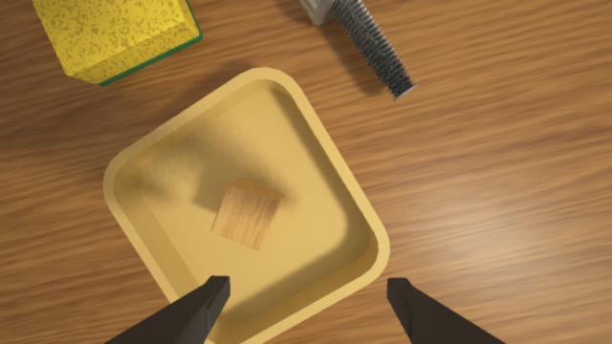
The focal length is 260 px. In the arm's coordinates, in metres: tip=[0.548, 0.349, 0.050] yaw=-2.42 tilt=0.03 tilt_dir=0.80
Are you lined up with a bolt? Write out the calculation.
Bolt: pixel (363, 39)
Going straight down, the gripper lands at: (311, 234)
Error right in the image ≈ 0.034 m
Error up in the image ≈ 0.143 m
Image right, in the arm's axes = (cos(yaw), sin(yaw)) = (cos(-2.42), sin(-2.42)) = (-0.751, -0.661)
Image up, in the arm's axes = (-sin(yaw), cos(yaw)) = (0.661, -0.751)
Move = error right × image right + error up × image up = 0.034 × (-0.751, -0.661) + 0.143 × (0.661, -0.751) = (0.069, -0.130) m
Goal = tip + move = (0.548, 0.349) + (0.069, -0.130) = (0.617, 0.219) m
Distance to move = √(0.069² + (-0.130)²) = 0.147 m
Lined up (within 0.02 m)? 0.147 ≥ 0.02, so no
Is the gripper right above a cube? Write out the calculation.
Cube: pixel (247, 212)
Going straight down, the gripper lands at: (311, 234)
Error right in the image ≈ -0.043 m
Error up in the image ≈ 0.026 m
Image right, in the arm's axes = (cos(yaw), sin(yaw)) = (cos(-2.42), sin(-2.42)) = (-0.751, -0.661)
Image up, in the arm's axes = (-sin(yaw), cos(yaw)) = (0.661, -0.751)
Move = error right × image right + error up × image up = -0.043 × (-0.751, -0.661) + 0.026 × (0.661, -0.751) = (0.049, 0.009) m
Goal = tip + move = (0.548, 0.349) + (0.049, 0.009) = (0.597, 0.358) m
Distance to move = √(0.049² + 0.009²) = 0.050 m
Lined up (within 0.02 m)? 0.050 ≥ 0.02, so no
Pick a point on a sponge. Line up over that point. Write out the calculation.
Sponge: pixel (116, 34)
Going straight down, the gripper lands at: (311, 234)
Error right in the image ≈ -0.136 m
Error up in the image ≈ 0.147 m
Image right, in the arm's axes = (cos(yaw), sin(yaw)) = (cos(-2.42), sin(-2.42)) = (-0.751, -0.661)
Image up, in the arm's axes = (-sin(yaw), cos(yaw)) = (0.661, -0.751)
Move = error right × image right + error up × image up = -0.136 × (-0.751, -0.661) + 0.147 × (0.661, -0.751) = (0.199, -0.021) m
Goal = tip + move = (0.548, 0.349) + (0.199, -0.021) = (0.747, 0.328) m
Distance to move = √(0.199² + (-0.021)²) = 0.200 m
Lined up to begin with (within 0.02 m)? 0.200 ≥ 0.02, so no
